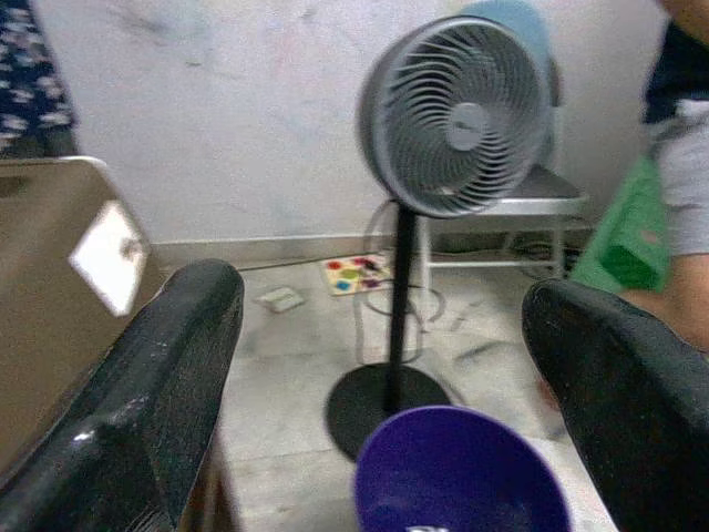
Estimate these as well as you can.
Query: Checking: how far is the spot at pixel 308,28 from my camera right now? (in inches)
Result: 47.5 inches.
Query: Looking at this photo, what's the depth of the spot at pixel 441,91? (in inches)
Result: 22.3 inches.
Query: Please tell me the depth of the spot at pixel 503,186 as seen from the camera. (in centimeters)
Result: 64.1 centimeters.
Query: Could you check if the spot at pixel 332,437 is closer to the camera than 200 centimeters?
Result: Yes.
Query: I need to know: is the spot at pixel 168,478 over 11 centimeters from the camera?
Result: No.
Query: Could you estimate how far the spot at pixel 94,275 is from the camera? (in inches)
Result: 11.1 inches.
